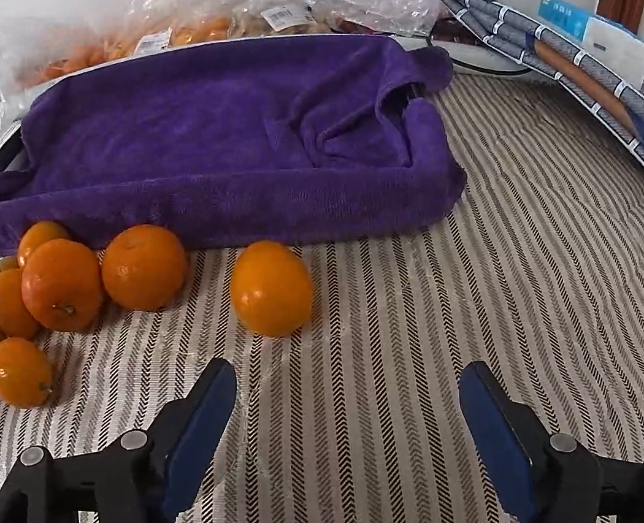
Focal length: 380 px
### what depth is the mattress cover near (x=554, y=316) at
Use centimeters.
14.7

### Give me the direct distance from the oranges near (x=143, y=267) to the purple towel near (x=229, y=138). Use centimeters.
12.1

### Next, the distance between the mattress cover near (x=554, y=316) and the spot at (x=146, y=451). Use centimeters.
16.5

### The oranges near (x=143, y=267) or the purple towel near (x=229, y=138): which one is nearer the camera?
oranges

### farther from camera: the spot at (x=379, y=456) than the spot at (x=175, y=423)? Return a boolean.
True

